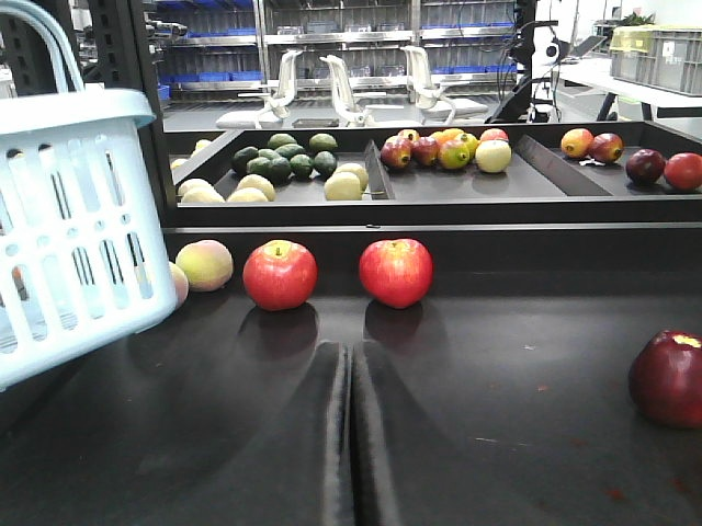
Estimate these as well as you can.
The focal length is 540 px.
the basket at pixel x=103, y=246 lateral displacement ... Left by 17.2 centimetres.
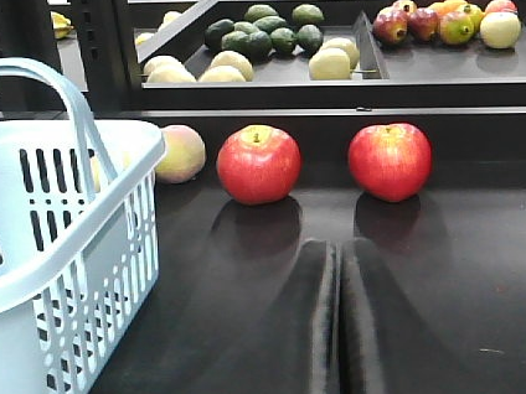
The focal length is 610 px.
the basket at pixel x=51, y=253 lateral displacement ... Left by 16.6 centimetres.
